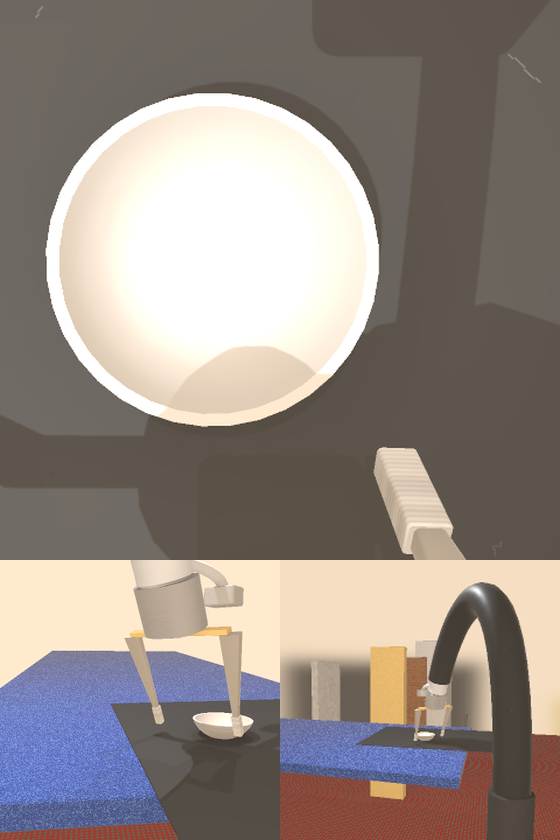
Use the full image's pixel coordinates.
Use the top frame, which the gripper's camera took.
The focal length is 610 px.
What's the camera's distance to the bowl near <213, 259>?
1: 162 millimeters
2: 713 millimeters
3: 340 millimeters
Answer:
1
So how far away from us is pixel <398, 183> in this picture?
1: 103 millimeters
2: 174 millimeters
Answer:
2
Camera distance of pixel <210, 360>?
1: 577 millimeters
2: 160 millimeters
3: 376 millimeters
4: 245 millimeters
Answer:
2
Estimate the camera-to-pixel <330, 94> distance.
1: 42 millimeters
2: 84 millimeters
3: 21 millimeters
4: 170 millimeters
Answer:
4
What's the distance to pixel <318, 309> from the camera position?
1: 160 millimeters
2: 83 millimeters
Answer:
1
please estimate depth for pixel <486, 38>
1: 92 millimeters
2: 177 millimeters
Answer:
2
